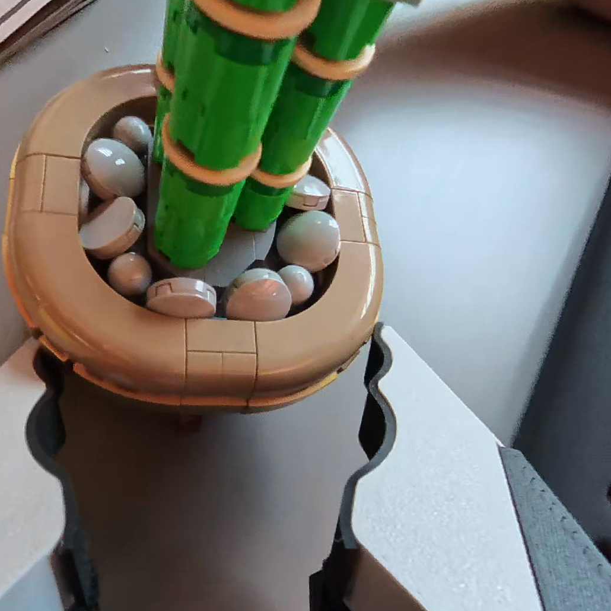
Q1. Estimate how far from the lens point (365,84) is. Round it. Use a full sentence.
A1. From where the picture was taken, point (365,84) is about 25 centimeters away.

Q2. Point (376,268) to point (365,84), how far? Round it. Use a full sentence.
A2. A straight line from point (376,268) to point (365,84) would be 15 centimeters long.

Q3. Please tell me the depth of point (536,69) as seen from the camera. Round it. Use a full sentence.
A3. In this image, the depth of point (536,69) is roughly 31 centimeters.

Q4. Need the farther of point (586,430) and point (505,128) from the camera. Use a full sentence.
A4. For point (586,430) versus point (505,128), the deeper object is point (505,128).

